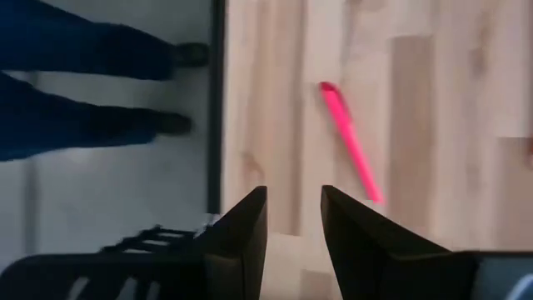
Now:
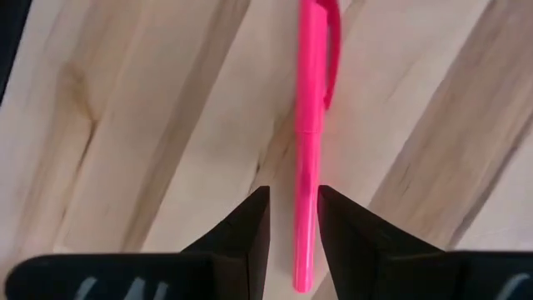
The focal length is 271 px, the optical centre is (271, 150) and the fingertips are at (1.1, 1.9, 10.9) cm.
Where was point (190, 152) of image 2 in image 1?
[314, 165]
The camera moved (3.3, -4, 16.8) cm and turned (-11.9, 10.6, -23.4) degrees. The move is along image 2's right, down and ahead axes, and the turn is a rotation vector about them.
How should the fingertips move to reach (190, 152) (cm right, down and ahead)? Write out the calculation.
Match in image 1: (314, 165)
Lens distortion: small
Without the rotation = (314, 165) rotated by (11.9, -10.6, 23.4) degrees = (267, 116)
Disparity in x = 267 - 190 = 77 px
Pixels from centre = 267 - 271 = -4 px
Depth = (focal length * move right - pixels from centre * move ahead) / disparity = (271 * 3.3 - (-4) * 16.8) / 77 = (894.3 - (-67.2)) / 77 = 961.5 / 77 = 12.5 cm
Right of the camera = (x - centre x) * depth / focal length = (190 - 271) * 12.5 / 271 = -3.7 cm
Down from the camera = (y - centre y) * depth / focal length = (152 - 150) * 12.5 / 271 = 0.1 cm
From the fingertips = (right, down, depth) - fingertips = (-3.7, 0.1, 12.5) - (1.1, 1.9, 10.9) = (-4.8, -1.8, 1.6) cm
Between the fingers? no
